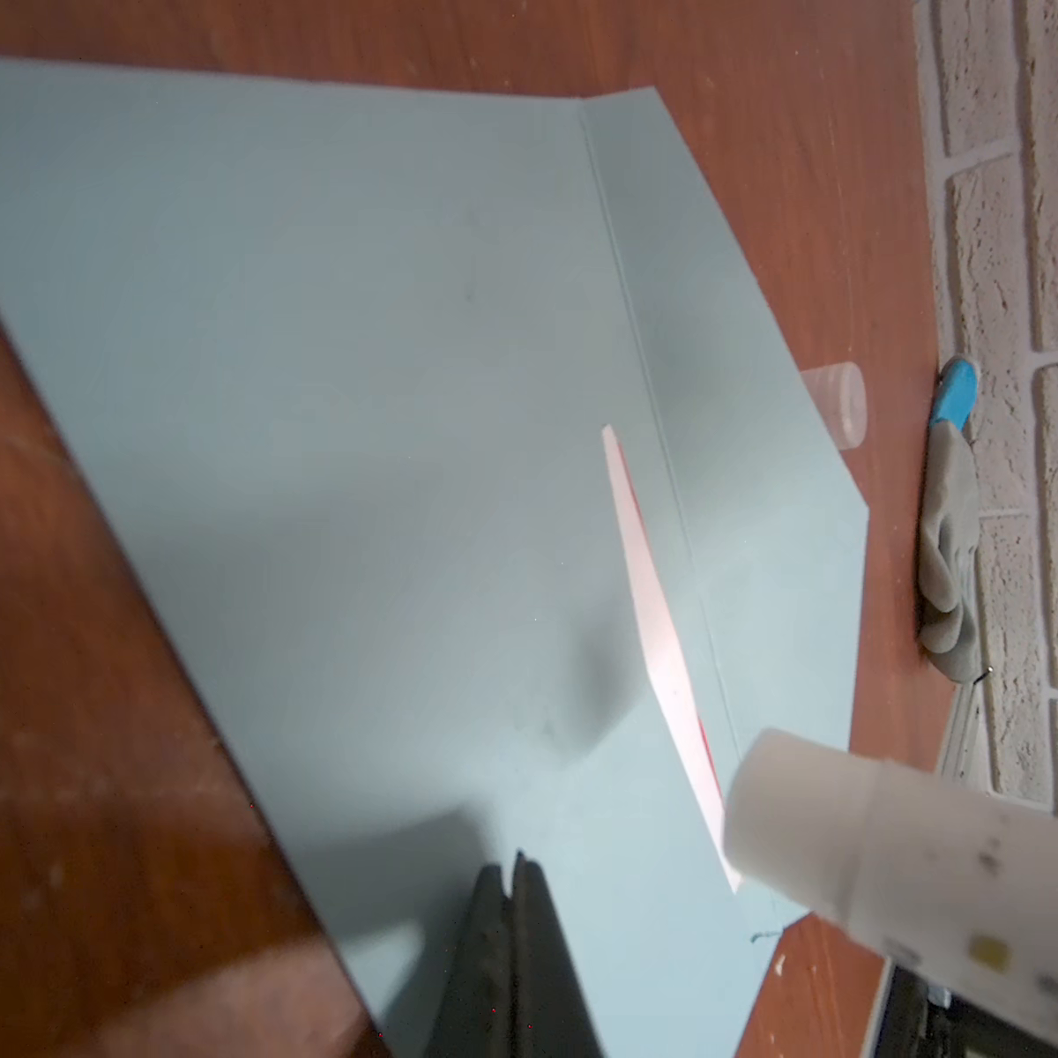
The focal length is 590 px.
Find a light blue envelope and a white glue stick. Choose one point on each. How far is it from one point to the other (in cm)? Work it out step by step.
Light blue envelope: pixel (323, 413), depth ≈ 8.0 cm
White glue stick: pixel (872, 852), depth ≈ 8.2 cm
Gap in the image plane ≈ 9.4 cm
Depth gap = 8.2 - 8.0 = 0.2 cm
Total distance = sqrt(gap in the image plane^2 + depth gap^2) = sqrt(9.4^2 + 0.2^2) = 9.4 cm
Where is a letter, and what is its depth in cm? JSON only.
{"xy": [656, 622], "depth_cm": 14.0}
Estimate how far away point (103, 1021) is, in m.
0.06
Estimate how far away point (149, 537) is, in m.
0.07
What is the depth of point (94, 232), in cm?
6.2
